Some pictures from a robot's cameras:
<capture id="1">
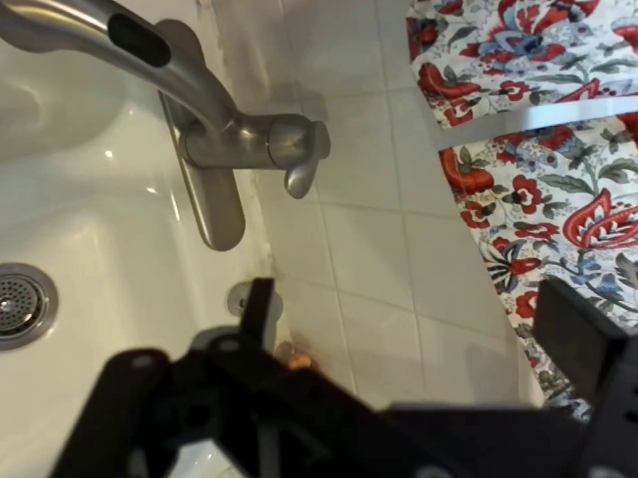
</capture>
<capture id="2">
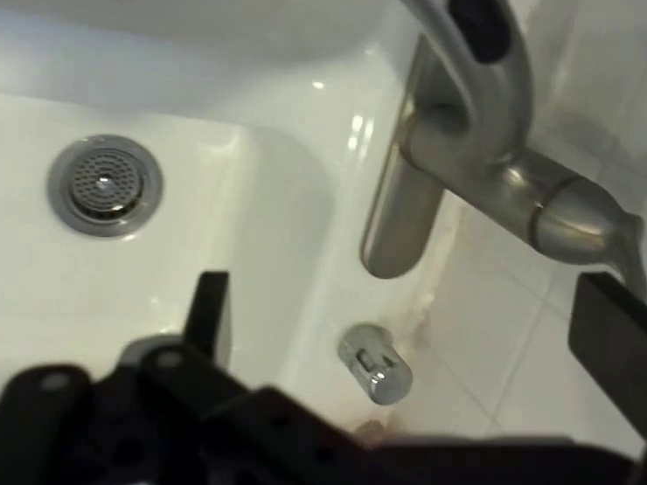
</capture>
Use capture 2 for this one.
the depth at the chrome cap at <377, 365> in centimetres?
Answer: The depth is 54.0 centimetres.
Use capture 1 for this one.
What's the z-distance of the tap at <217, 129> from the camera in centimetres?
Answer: It's 40.7 centimetres away.
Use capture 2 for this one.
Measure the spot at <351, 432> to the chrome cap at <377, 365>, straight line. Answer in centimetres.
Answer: Around 13.3 centimetres, point to point.
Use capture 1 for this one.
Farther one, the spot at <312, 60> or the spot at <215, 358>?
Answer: The spot at <312, 60> is the farther one.
